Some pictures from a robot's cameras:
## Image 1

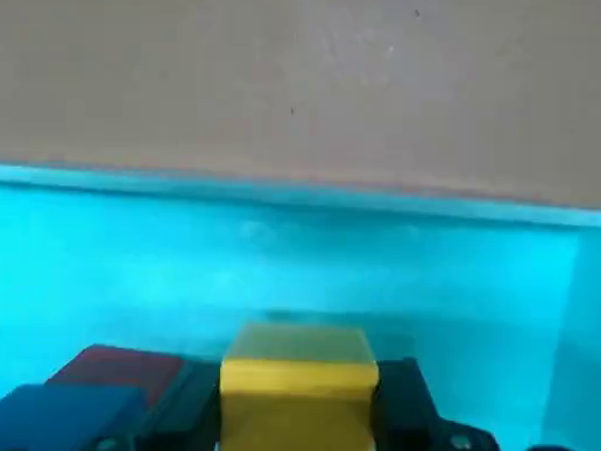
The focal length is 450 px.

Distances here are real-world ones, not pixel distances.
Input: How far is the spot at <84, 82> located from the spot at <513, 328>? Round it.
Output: Close to 22 centimetres.
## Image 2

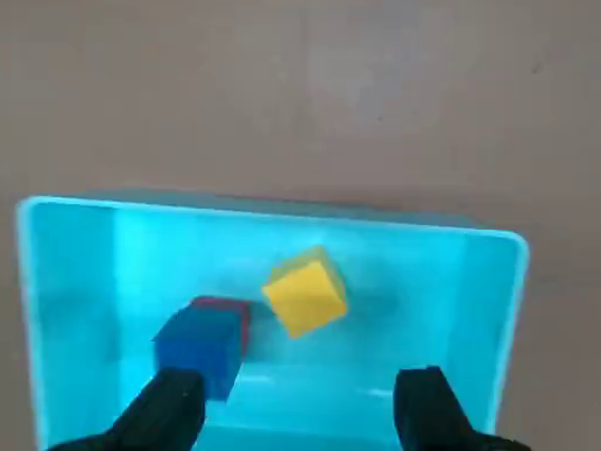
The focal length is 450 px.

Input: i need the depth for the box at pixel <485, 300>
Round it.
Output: Its depth is about 32 centimetres.
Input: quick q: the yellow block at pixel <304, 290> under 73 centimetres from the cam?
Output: yes
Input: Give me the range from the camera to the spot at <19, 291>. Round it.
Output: It's about 41 centimetres away.
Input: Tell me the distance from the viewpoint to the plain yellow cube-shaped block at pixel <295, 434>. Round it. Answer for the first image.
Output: 13 centimetres.
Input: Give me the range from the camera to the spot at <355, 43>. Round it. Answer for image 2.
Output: The camera is 35 centimetres from the spot at <355, 43>.
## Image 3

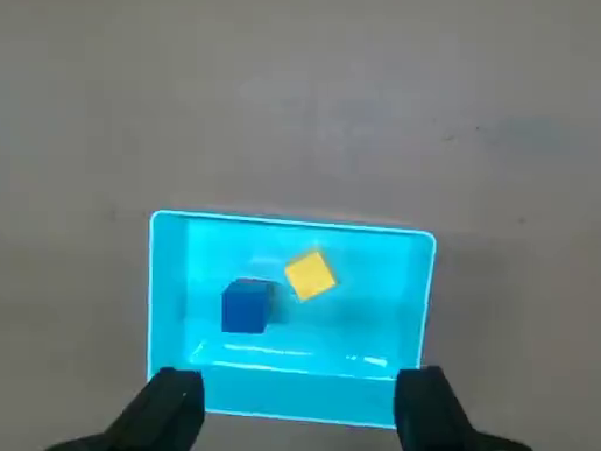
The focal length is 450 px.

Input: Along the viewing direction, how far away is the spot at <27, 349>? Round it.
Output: 66 centimetres, roughly.
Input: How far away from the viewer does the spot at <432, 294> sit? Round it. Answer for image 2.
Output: Roughly 38 centimetres.
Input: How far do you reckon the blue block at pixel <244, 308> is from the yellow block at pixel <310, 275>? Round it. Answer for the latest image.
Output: 9 centimetres
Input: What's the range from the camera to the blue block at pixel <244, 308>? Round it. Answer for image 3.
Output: It's roughly 52 centimetres from the lens.
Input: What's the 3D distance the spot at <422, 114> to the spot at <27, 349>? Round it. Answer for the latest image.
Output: That's roughly 64 centimetres.
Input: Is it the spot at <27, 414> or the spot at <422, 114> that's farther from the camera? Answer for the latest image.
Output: Probably the spot at <27, 414>.
